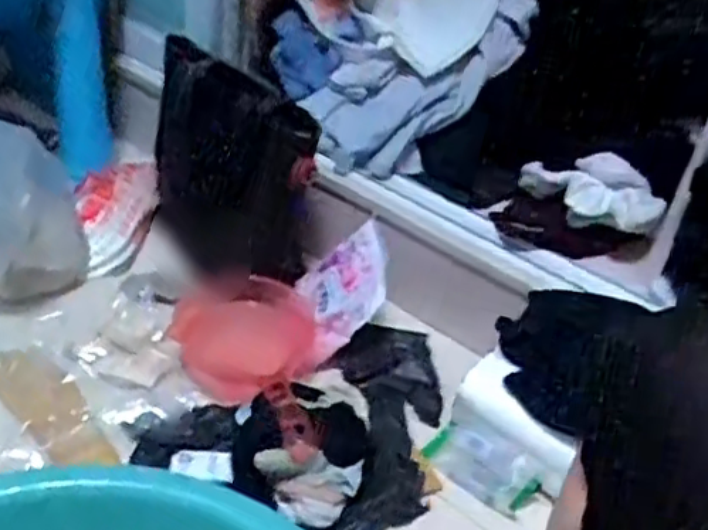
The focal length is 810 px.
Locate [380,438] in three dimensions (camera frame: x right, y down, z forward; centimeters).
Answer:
(2.7, 17.4, 81.6)

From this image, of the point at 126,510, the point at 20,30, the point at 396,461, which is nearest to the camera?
the point at 126,510

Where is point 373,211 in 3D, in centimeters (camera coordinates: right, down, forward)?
(2.3, -6.3, 97.0)

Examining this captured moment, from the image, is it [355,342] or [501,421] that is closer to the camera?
[501,421]

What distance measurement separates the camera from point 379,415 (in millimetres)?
876

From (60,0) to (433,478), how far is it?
715 mm

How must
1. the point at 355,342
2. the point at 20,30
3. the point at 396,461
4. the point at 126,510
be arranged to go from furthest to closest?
1. the point at 20,30
2. the point at 355,342
3. the point at 396,461
4. the point at 126,510

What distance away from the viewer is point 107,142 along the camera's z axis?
1.08 metres

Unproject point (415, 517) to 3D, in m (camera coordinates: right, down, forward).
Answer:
(0.058, 0.242, 0.782)

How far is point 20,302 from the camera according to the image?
0.93 m

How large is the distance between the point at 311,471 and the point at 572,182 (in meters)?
0.41

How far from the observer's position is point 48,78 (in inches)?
40.66

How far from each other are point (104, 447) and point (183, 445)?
0.08m

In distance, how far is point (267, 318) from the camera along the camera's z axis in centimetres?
92.8

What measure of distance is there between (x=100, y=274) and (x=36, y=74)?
27.1cm

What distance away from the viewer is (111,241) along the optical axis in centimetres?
103.6

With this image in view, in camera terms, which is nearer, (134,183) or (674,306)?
(674,306)

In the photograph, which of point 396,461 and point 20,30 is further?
point 20,30

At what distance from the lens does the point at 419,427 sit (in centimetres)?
88.0

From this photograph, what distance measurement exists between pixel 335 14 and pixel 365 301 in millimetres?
384

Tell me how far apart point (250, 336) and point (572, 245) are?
1.229 feet

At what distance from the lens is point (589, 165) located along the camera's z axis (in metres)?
0.88

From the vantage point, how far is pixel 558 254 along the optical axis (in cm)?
89.9
